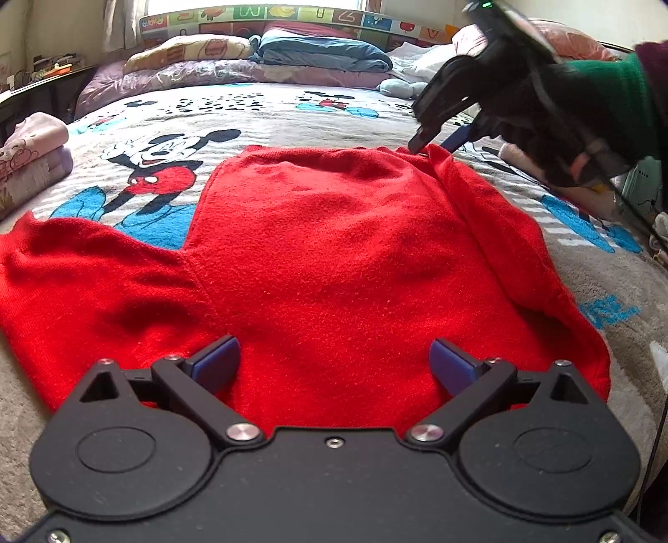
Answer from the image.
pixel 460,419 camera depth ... 63mm.
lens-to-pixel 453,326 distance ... 168mm.
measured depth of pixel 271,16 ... 1173mm.
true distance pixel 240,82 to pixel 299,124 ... 763mm.
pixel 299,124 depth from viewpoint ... 471mm.
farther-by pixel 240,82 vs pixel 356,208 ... 737mm.
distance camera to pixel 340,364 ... 142mm.
